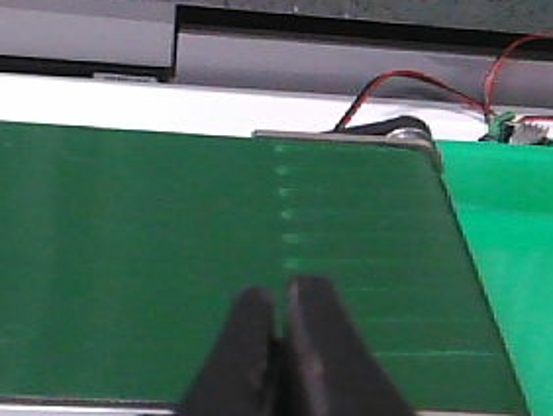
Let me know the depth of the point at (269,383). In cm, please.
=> 9.2 cm
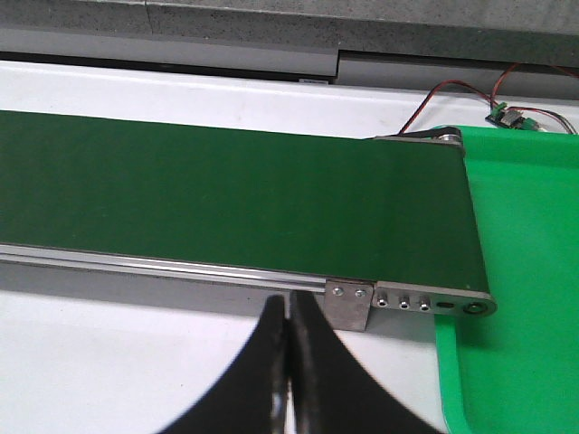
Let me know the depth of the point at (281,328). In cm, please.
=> 9.3 cm
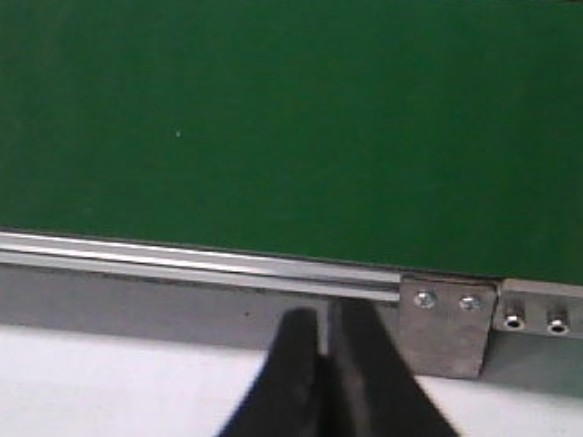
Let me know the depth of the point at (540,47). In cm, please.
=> 36.5 cm
